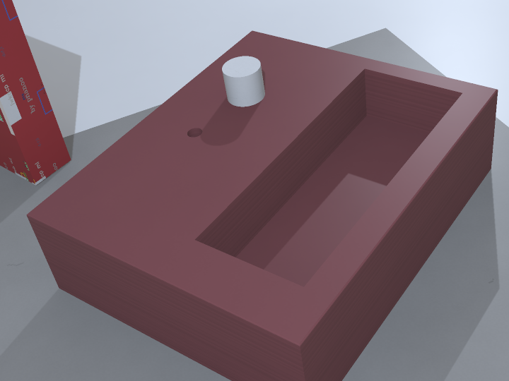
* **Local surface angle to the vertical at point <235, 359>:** 0°
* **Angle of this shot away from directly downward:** 50°
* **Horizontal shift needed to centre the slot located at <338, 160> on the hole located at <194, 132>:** 0.07 m
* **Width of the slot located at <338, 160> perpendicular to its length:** 0.05 m
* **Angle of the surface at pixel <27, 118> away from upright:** 0°
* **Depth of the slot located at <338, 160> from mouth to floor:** 0.03 m
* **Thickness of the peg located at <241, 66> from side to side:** 0.02 m
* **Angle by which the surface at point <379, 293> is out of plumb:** 0°
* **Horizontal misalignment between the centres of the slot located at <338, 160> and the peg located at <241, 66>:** 0.07 m
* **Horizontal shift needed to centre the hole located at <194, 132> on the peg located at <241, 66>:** 0.03 m
